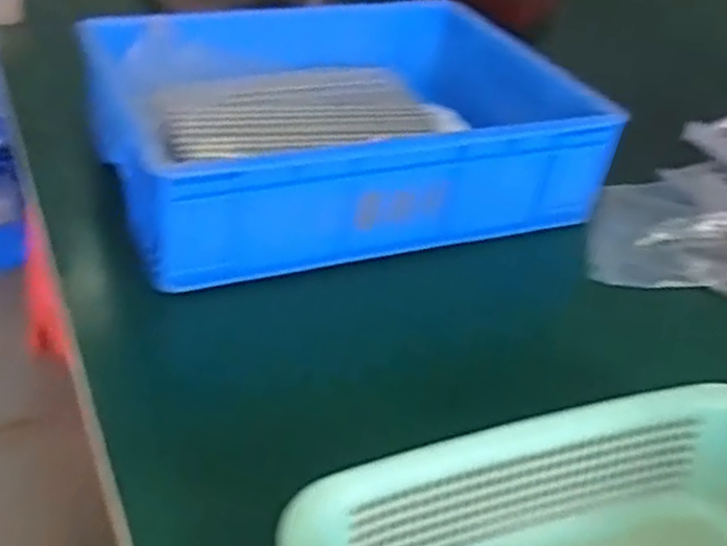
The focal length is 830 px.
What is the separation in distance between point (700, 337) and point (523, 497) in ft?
1.136

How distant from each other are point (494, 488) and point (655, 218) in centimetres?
39.4

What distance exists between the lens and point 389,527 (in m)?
0.421

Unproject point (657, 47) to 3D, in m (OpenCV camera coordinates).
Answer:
(0.390, -0.300, 1.127)

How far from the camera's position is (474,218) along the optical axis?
70.9 centimetres

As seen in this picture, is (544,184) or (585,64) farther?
(585,64)

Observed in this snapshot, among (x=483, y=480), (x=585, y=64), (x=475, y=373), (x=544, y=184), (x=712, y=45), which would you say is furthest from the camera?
(x=585, y=64)

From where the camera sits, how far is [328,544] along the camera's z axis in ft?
1.273

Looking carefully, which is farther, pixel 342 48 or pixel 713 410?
pixel 342 48

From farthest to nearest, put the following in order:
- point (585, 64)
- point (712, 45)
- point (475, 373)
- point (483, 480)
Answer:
1. point (585, 64)
2. point (712, 45)
3. point (475, 373)
4. point (483, 480)

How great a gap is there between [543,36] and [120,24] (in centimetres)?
68.1

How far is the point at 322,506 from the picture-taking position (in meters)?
0.388

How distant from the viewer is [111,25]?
2.362ft

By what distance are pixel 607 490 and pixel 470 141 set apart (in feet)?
0.949

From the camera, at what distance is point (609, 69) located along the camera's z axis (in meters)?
1.189

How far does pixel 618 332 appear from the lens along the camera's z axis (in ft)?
2.487

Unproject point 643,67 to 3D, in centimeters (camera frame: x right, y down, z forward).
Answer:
(37.8, -27.8, 114.5)

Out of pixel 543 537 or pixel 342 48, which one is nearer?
pixel 543 537

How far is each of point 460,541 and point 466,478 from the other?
0.132 ft

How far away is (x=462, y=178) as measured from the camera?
686mm

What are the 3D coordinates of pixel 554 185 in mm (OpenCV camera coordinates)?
(162, -75, 718)

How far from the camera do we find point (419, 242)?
0.694m

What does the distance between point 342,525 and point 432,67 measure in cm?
54.8
